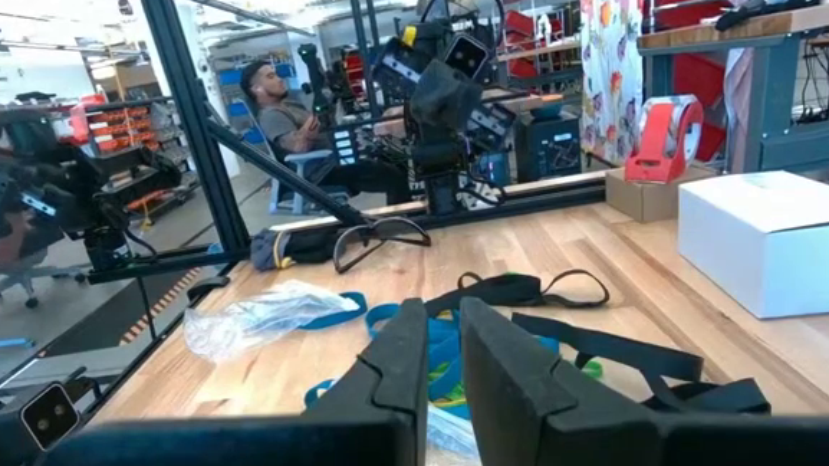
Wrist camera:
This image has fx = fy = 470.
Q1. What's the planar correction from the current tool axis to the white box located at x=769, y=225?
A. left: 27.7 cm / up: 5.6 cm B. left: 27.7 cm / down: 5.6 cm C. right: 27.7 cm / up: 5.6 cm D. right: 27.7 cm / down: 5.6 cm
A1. D. right: 27.7 cm / down: 5.6 cm

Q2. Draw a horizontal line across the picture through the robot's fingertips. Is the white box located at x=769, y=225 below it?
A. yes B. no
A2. B. no

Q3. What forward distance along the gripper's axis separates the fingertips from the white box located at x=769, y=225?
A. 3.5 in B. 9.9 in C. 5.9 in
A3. B. 9.9 in

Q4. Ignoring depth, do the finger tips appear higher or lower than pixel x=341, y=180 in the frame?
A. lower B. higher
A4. A. lower

